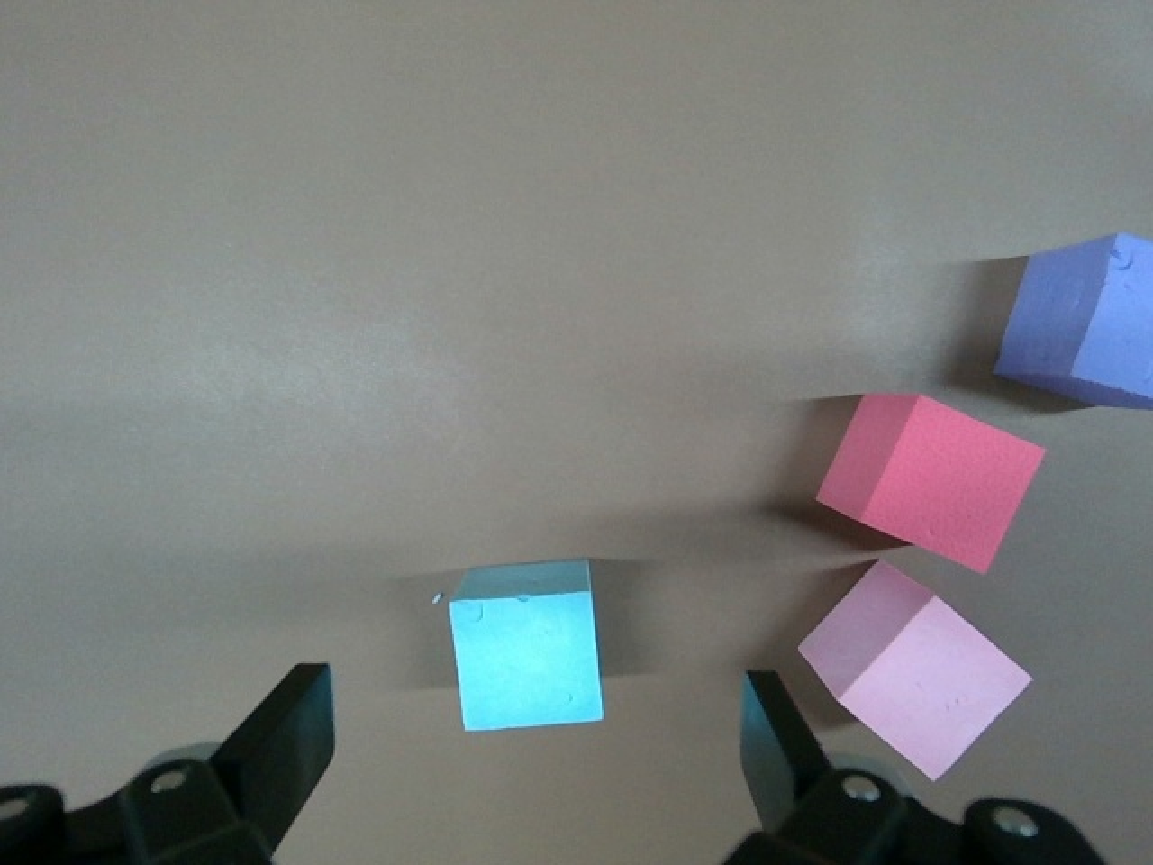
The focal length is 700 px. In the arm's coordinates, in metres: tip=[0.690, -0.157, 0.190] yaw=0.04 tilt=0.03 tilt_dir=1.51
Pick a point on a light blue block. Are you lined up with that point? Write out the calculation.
Light blue block: at (523, 617)
Spot straight below the gripper: (561, 541)
Gap right in the image ≈ -0.015 m
Gap up in the image ≈ -0.021 m
Image right, in the arm's axes = (cos(yaw), sin(yaw)) = (cos(0.04), sin(0.04)) = (0.999, 0.040)
Image up, in the arm's axes = (-sin(yaw), cos(yaw)) = (-0.040, 0.999)
Move = gap right * image right + gap up * image up = -0.015 * (0.999, 0.040) + (-0.021) * (-0.040, 0.999) = (-0.014, -0.022) m
Goal = tip + move = (0.690, -0.157) + (-0.014, -0.022) = (0.676, -0.179) m
Length of the move = sqrt((-0.014)^2 + (-0.022)^2) = 0.026 m
Lined up (within 0.02 m)? 0.026 >= 0.02, so no
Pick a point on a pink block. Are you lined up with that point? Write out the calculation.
Pink block: at (930, 476)
Spot straight below the gripper: (561, 541)
Gap right in the image ≈ 0.160 m
Gap up in the image ≈ 0.036 m
Image right, in the arm's axes = (cos(yaw), sin(yaw)) = (cos(0.04), sin(0.04)) = (0.999, 0.040)
Image up, in the arm's axes = (-sin(yaw), cos(yaw)) = (-0.040, 0.999)
Move = gap right * image right + gap up * image up = 0.160 * (0.999, 0.040) + 0.036 * (-0.040, 0.999) = (0.158, 0.042) m
Goal = tip + move = (0.690, -0.157) + (0.158, 0.042) = (0.848, -0.115) m
Length of the move = sqrt(0.158^2 + 0.042^2) = 0.163 m
Lined up (within 0.02 m)? 0.163 >= 0.02, so no
